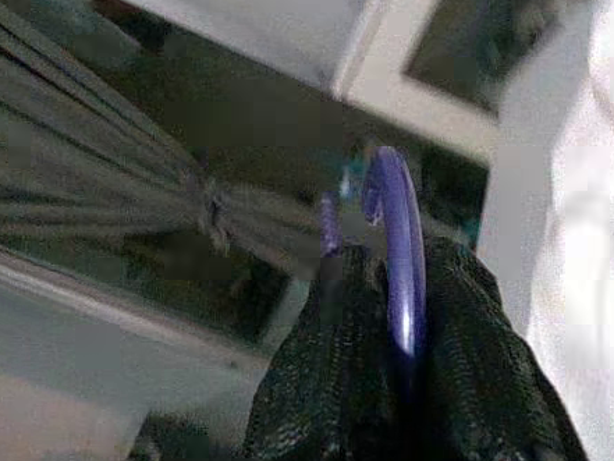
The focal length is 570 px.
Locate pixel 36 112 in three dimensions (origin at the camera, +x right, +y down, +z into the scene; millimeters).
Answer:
(-563, -248, 1198)

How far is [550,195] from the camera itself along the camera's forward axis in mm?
436

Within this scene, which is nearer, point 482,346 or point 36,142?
point 482,346

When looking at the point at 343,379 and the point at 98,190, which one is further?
the point at 98,190

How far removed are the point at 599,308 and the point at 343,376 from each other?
0.307 meters

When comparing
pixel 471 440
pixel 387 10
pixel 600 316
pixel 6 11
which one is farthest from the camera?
pixel 6 11

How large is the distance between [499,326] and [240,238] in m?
1.247

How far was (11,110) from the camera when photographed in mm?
1233

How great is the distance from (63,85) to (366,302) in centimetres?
126.0

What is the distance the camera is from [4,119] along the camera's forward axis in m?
1.222

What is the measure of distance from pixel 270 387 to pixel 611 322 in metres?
0.294

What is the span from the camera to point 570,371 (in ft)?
1.056

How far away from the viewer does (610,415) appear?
27.8cm

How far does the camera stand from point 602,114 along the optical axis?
1.249ft

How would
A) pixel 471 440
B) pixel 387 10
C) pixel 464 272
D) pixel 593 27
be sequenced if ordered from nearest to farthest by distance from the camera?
pixel 471 440 < pixel 464 272 < pixel 593 27 < pixel 387 10

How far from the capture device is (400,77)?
801 millimetres

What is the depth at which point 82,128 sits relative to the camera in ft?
3.987

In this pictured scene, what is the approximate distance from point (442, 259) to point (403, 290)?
0.57 inches

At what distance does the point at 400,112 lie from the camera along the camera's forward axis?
0.824 metres

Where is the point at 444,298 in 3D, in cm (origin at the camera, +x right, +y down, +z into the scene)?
(1.8, 0.9, 7.4)

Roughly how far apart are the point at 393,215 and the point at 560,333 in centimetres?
30.9

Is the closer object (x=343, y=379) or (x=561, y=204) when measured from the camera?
(x=343, y=379)

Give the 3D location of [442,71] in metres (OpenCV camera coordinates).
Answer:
(0.198, -0.233, 0.804)
